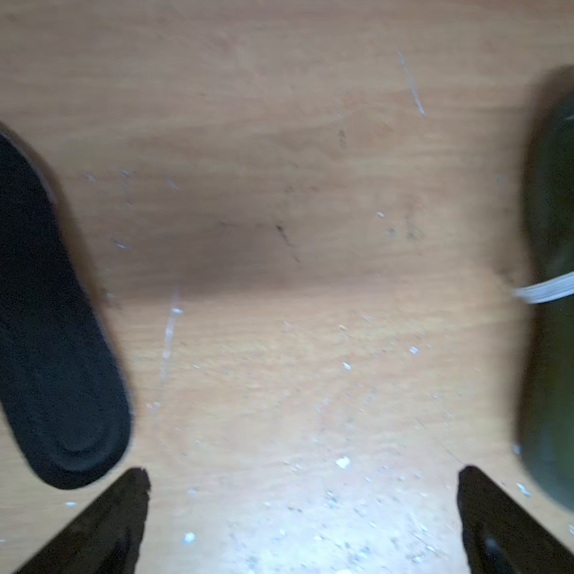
The black insole at [10, 301] lies roughly 0.21m from the fingertips.
